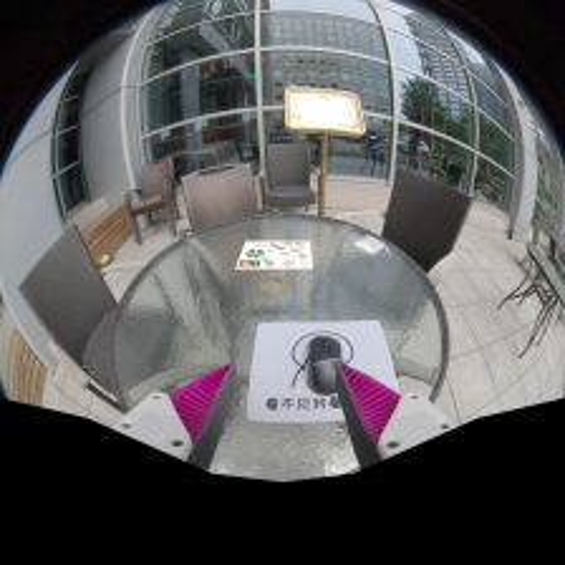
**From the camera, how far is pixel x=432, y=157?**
279 cm

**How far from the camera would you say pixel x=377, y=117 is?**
206 cm

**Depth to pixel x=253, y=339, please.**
43 cm

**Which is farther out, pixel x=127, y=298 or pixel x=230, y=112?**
pixel x=230, y=112

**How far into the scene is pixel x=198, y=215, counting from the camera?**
134 cm

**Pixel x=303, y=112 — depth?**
90 cm

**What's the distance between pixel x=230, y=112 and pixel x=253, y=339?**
286 cm

